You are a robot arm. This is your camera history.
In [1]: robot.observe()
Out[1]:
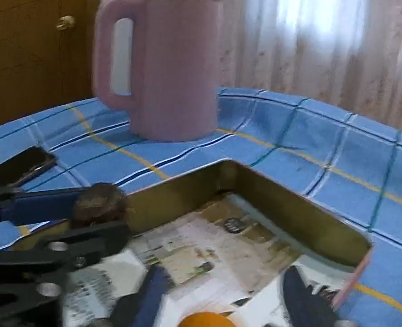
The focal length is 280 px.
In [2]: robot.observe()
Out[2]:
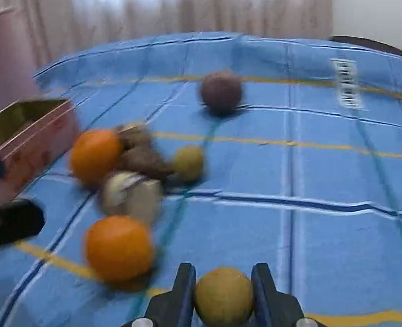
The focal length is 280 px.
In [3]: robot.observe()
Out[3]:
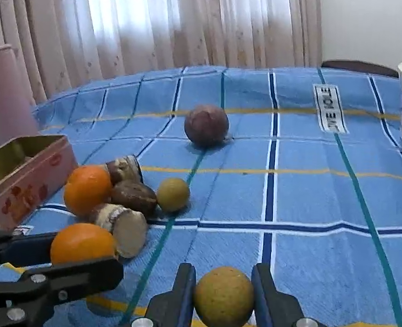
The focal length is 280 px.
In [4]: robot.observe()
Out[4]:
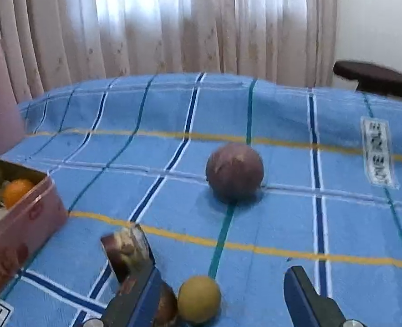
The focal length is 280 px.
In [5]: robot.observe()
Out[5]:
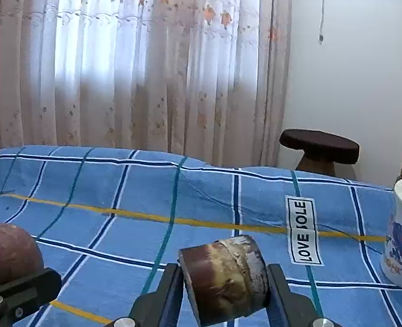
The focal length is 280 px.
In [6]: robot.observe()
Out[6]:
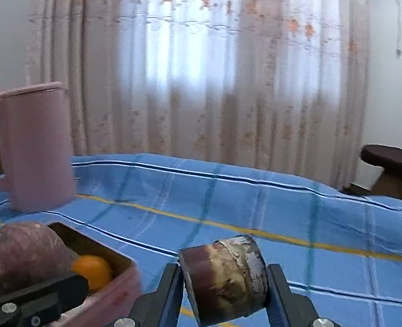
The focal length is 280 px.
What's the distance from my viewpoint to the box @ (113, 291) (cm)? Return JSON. {"estimate_cm": 20}
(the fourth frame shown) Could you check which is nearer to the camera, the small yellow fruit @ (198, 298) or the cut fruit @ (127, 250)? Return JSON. {"estimate": "small yellow fruit"}
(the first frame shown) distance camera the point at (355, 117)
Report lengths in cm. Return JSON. {"estimate_cm": 36}
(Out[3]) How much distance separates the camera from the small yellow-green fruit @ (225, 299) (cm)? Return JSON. {"estimate_cm": 9}
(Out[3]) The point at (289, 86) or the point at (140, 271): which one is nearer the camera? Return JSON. {"estimate": "point at (140, 271)"}
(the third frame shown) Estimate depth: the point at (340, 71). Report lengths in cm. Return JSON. {"estimate_cm": 38}
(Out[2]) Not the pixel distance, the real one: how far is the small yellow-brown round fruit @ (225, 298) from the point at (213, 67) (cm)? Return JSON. {"estimate_cm": 36}
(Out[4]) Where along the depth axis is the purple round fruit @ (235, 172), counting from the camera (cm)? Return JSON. {"estimate_cm": 23}
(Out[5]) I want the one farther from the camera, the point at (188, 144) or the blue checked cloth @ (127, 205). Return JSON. {"estimate": "point at (188, 144)"}
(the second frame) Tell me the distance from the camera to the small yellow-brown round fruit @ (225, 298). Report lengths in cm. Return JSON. {"estimate_cm": 9}
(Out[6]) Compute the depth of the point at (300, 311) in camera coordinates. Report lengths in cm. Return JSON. {"estimate_cm": 8}
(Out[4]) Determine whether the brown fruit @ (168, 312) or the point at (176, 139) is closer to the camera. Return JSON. {"estimate": "brown fruit @ (168, 312)"}
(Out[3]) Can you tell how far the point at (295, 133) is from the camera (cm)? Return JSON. {"estimate_cm": 33}
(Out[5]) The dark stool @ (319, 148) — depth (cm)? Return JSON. {"estimate_cm": 181}
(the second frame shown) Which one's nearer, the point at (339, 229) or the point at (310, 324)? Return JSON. {"estimate": "point at (310, 324)"}
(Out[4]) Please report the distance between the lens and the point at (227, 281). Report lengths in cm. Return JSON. {"estimate_cm": 17}
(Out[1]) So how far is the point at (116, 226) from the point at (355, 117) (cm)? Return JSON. {"estimate_cm": 36}
